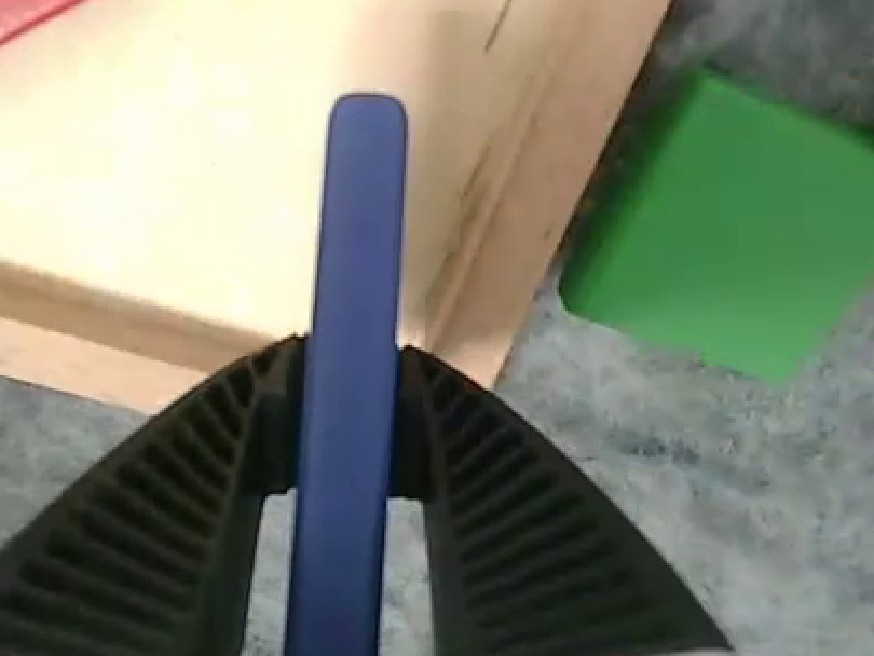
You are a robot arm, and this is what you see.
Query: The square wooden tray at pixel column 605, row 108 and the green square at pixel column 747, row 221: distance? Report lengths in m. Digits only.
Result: 0.024
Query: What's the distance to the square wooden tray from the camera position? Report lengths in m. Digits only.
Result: 0.120
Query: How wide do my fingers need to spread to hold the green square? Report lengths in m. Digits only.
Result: 0.036
